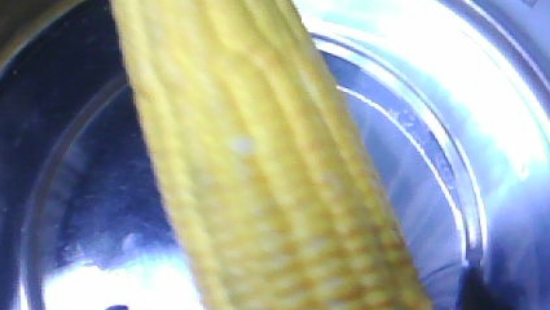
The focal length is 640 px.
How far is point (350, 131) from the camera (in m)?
0.115
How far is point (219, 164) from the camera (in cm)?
10.7
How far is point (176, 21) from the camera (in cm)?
11.0
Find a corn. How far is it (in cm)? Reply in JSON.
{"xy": [277, 236], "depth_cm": 10.3}
